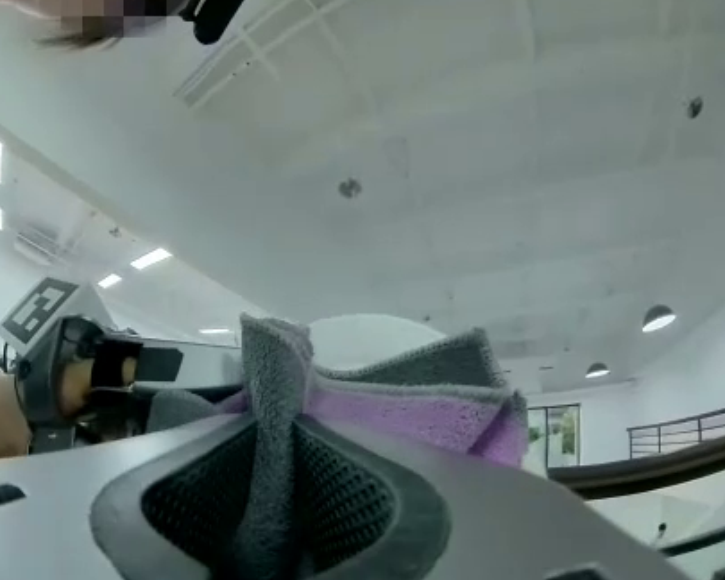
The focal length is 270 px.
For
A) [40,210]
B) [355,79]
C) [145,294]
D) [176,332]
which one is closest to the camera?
[355,79]

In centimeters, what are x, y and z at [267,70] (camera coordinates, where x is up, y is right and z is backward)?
(189.6, -68.6, -184.3)

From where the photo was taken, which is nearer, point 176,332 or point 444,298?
point 444,298

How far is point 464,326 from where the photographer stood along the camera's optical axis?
19.457ft

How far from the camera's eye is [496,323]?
19.258 feet

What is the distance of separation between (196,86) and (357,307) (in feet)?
12.91

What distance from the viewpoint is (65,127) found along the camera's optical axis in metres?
0.91

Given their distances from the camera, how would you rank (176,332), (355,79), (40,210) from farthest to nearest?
(176,332), (40,210), (355,79)

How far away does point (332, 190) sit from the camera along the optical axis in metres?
3.18

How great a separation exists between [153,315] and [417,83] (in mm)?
7993

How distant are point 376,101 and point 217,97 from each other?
147.7 cm

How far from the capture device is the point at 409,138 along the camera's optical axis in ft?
8.63

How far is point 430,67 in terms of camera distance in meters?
1.99

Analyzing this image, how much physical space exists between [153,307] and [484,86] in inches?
313.80

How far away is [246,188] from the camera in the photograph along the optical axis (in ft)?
8.21

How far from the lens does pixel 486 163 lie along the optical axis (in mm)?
2878

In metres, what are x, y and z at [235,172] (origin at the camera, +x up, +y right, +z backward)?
(1.194, -1.212, -2.364)

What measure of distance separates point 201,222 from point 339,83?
1758mm

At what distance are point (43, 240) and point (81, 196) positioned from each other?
203.85 inches

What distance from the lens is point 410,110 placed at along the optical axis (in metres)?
2.36

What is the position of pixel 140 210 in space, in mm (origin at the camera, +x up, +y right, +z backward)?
(614, -1605, -1517)

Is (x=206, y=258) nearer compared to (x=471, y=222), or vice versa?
(x=206, y=258)

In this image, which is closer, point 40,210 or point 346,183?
point 346,183
